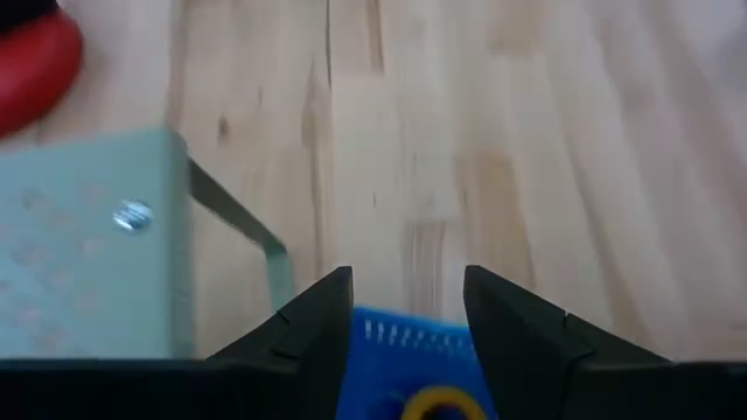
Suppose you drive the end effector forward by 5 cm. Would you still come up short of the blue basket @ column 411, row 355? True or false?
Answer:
True.
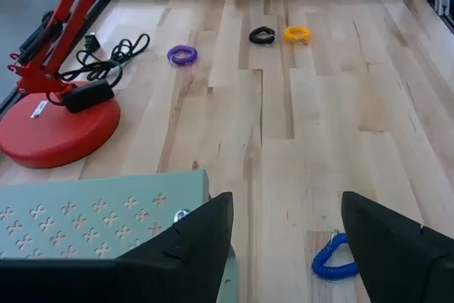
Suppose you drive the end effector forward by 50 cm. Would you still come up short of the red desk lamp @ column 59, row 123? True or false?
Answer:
False.
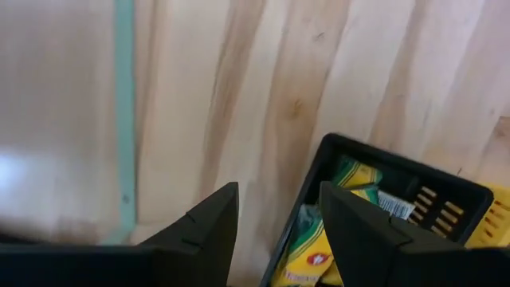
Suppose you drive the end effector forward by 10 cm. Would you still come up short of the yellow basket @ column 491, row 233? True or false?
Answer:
False.
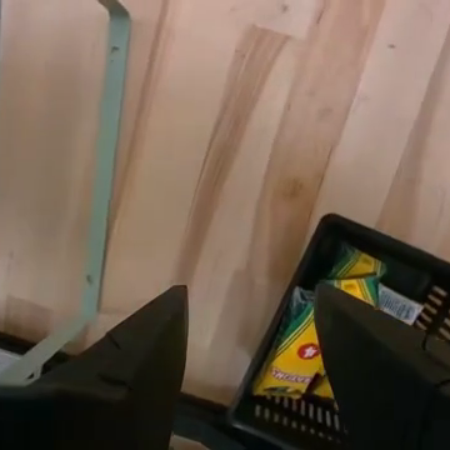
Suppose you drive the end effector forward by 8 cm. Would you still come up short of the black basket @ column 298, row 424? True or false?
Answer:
True.
